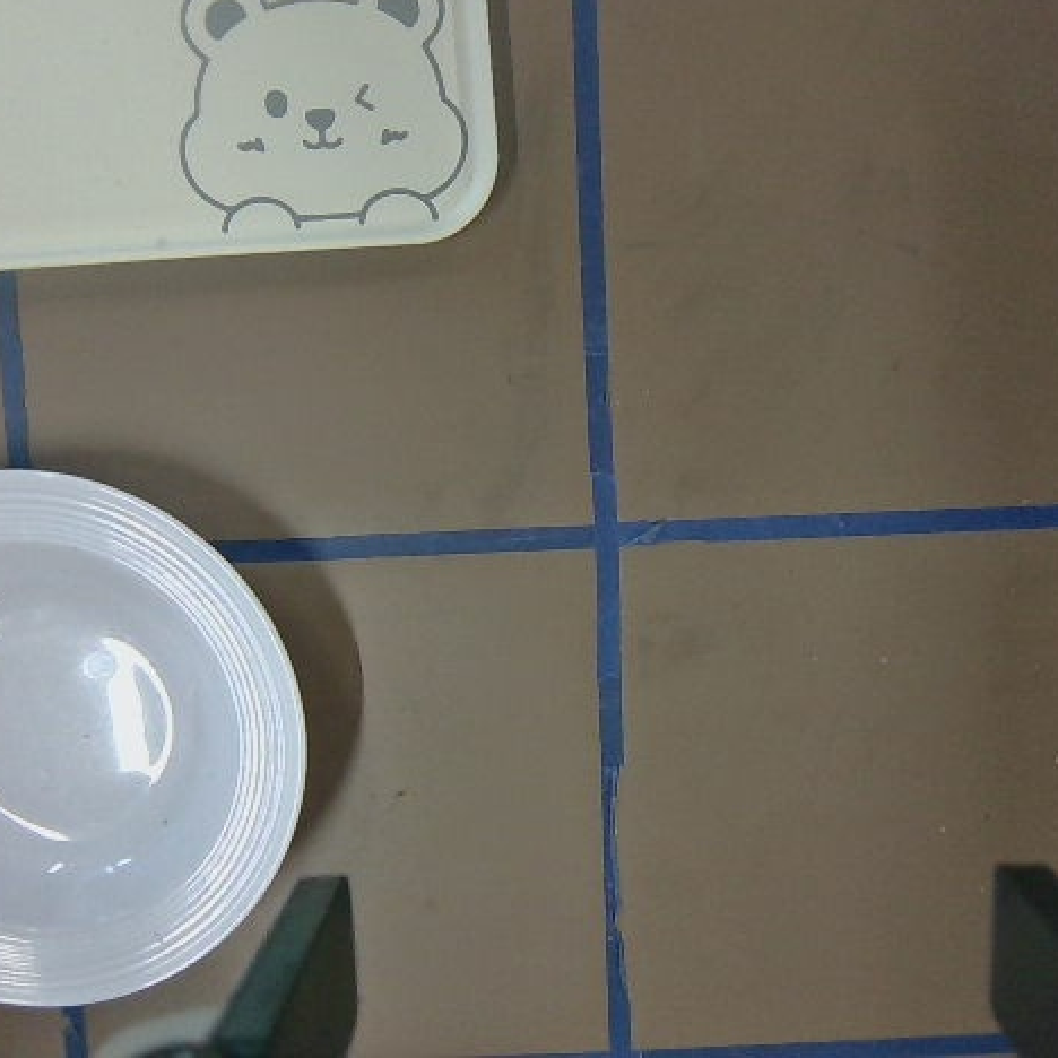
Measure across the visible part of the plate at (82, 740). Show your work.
True size ≈ 22.2 cm
Edges: (82, 480), (82, 1002)
Size in pixels = 1002 - 480 = 522 px
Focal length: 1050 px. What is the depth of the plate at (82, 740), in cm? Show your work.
Depth = focal length · true size / size in pixels = 1050 · 22.2 / 522 = 44.7 cm
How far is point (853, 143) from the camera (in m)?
0.433
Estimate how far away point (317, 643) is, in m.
0.456
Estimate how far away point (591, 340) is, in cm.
44.2
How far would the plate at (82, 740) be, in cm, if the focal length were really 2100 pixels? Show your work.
Depth = focal length · true size / size in pixels = 2100 · 22.2 / 522 = 89.3 cm
